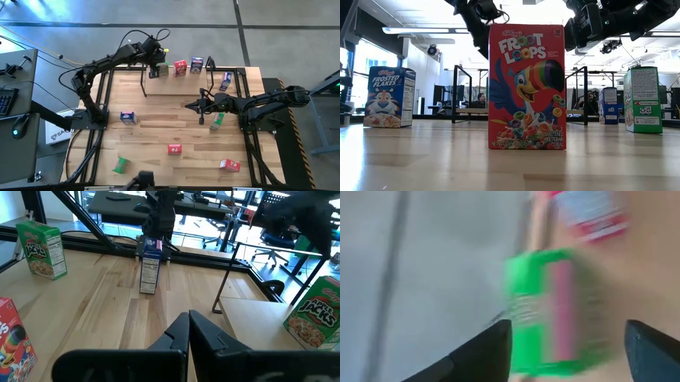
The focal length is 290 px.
Question: Which is closer to the camera if you compare the green cereal box at pixel (554,313) and pixel (599,362)?
Answer: The green cereal box at pixel (554,313).

Question: Which is closer to the camera if you compare pixel (386,359) and pixel (521,348)?
Answer: Pixel (521,348).

Question: Which is closer to the camera if you compare pixel (452,243) and pixel (359,265)?
Answer: Pixel (452,243).

Question: Which is closer to the camera if you compare pixel (602,237) and pixel (365,209)?
Answer: Pixel (602,237).

Question: How much is the distance from pixel (359,265) to the green cereal box at pixel (554,313)? Round it. Spell it out.
Answer: One hundred ninety-nine centimetres.

